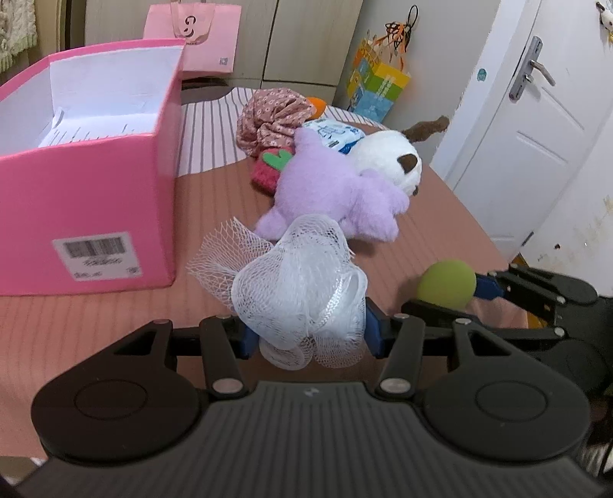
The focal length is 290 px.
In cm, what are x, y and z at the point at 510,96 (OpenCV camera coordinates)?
(56.6, -39.4, 58.3)

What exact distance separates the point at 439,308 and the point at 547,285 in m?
0.102

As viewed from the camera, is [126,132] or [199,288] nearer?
[199,288]

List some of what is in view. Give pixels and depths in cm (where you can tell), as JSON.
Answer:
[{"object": "white door", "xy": [529, 126], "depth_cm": 67.0}, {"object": "open pink box", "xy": [88, 192], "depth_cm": 9.8}, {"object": "sponge", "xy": [446, 284], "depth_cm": 17.6}, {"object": "white mesh bath puff", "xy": [303, 291]}, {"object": "white-and-brown plush dog", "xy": [387, 161], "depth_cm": 23.7}, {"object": "red knitted strawberry", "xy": [268, 169], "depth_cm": 24.0}]

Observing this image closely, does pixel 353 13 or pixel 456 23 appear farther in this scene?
pixel 353 13

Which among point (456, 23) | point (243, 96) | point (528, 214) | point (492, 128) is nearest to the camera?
point (243, 96)

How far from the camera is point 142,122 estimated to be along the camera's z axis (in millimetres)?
300

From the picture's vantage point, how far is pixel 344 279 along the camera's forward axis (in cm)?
11.9

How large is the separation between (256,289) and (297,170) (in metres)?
0.122

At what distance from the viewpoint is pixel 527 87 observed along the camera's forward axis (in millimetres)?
562

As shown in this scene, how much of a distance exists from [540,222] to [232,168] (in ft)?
5.038

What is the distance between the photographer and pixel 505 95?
58.1 cm

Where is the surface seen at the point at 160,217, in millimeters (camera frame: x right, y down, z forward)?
(-74, -10, 128)

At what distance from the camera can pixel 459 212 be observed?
0.345m

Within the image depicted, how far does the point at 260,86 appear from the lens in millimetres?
1012

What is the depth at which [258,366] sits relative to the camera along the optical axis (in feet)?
0.483

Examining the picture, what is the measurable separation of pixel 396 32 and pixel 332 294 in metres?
0.908

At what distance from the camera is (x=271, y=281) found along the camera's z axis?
4.14 inches
